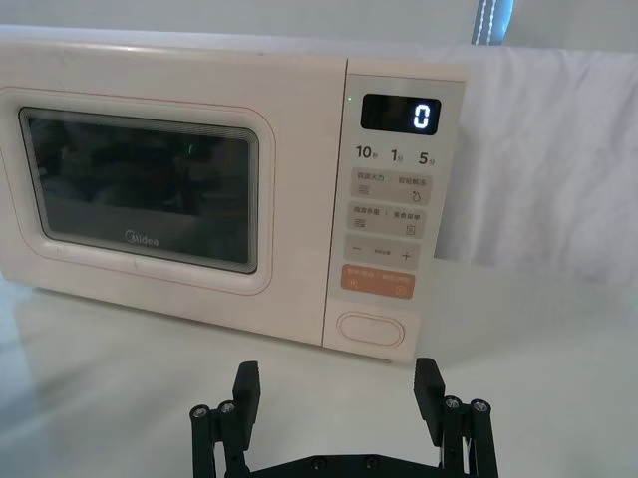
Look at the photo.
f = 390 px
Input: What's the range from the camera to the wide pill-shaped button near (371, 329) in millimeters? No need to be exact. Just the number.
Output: 337
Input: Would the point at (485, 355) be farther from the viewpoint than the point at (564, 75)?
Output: no
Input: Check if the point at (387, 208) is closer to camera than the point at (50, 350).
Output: yes
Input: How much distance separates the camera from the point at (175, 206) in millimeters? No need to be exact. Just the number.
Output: 345
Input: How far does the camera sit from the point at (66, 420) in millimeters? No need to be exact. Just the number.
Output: 278
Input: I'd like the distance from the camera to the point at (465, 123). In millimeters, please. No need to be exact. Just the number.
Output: 595
